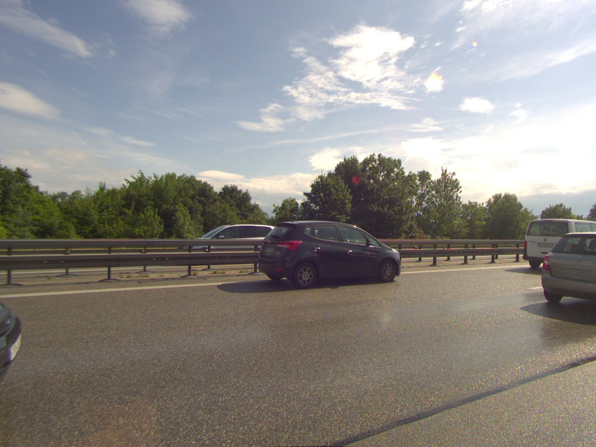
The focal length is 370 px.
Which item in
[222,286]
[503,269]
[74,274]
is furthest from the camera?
[503,269]

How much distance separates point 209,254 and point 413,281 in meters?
5.73

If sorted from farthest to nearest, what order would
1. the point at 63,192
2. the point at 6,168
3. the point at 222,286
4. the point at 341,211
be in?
1. the point at 63,192
2. the point at 6,168
3. the point at 341,211
4. the point at 222,286

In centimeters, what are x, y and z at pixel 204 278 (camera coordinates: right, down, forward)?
(-242, 137, 959)

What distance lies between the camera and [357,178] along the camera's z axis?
1968 inches

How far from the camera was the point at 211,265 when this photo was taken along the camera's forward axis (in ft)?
42.8

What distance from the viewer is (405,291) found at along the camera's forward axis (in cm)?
822

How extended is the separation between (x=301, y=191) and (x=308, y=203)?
3.08m

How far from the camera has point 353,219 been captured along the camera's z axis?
145ft

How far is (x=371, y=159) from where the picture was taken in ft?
163

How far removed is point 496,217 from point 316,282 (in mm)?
60217

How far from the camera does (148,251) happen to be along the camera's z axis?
11877 mm

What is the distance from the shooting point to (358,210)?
1782 inches

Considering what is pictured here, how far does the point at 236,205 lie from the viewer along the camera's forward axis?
7362 cm

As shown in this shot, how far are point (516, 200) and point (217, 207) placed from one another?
49771 mm

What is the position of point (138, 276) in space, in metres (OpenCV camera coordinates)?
(-4.17, 1.34, 9.77)

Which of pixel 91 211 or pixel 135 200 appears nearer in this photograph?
pixel 91 211

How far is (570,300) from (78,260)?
36.4 ft

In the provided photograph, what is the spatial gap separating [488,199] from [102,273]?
235 feet

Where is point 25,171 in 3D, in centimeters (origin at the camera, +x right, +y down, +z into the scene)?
(-3716, -681, 5178)

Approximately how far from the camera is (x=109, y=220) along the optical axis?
161ft

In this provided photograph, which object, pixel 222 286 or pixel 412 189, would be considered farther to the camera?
pixel 412 189

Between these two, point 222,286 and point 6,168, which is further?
point 6,168
